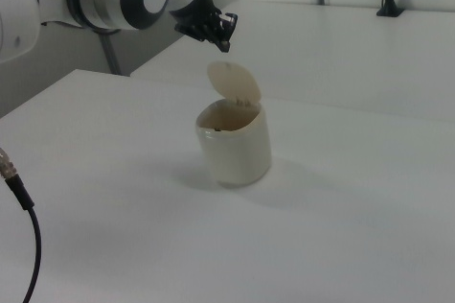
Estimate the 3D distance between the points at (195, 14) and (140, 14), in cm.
16.7
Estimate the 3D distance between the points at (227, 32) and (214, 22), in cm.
3.3
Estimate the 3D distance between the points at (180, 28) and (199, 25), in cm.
4.5
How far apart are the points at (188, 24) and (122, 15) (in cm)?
19.2
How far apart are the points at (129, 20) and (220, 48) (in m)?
0.304
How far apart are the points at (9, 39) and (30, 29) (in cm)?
3.0
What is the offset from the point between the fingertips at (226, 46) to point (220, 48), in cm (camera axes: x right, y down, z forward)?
-0.9, 0.6, -1.3
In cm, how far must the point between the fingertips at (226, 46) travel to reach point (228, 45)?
2.1
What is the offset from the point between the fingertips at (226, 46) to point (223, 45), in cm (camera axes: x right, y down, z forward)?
-0.2, 0.2, -2.3
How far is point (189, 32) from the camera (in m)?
1.096
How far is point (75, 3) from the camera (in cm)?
85.9
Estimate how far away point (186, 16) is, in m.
1.001
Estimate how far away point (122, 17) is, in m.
0.842
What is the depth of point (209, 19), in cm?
104.4
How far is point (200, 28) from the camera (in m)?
1.072
